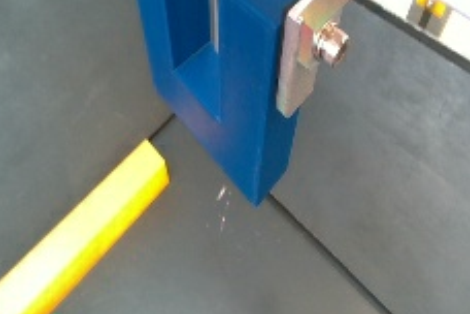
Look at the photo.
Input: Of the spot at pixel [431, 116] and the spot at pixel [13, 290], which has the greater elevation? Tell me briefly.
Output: The one that's higher is the spot at pixel [431, 116].
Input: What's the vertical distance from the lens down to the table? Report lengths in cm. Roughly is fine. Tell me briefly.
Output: The camera is 37 centimetres above the table.
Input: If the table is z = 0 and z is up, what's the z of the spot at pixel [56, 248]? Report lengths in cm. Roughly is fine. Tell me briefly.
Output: Measured up from the table, the spot at pixel [56, 248] is at 4 centimetres.
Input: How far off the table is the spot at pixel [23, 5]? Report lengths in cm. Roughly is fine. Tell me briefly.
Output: The spot at pixel [23, 5] is 15 centimetres above the table.
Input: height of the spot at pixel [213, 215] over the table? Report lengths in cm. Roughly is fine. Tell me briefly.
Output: Measured up from the table, the spot at pixel [213, 215] is at 0 centimetres.
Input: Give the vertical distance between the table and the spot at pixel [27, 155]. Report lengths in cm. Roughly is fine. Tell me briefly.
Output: Relative to the table, the height of the spot at pixel [27, 155] is 6 centimetres.
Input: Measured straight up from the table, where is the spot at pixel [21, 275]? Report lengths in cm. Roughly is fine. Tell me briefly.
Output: Relative to the table, the height of the spot at pixel [21, 275] is 4 centimetres.
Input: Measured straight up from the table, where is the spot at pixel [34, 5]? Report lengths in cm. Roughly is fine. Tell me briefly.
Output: The spot at pixel [34, 5] is 14 centimetres above the table.
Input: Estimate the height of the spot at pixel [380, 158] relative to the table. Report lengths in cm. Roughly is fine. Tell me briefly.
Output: Relative to the table, the height of the spot at pixel [380, 158] is 8 centimetres.
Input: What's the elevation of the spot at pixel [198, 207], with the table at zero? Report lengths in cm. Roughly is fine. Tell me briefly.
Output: The spot at pixel [198, 207] is 0 centimetres above the table.
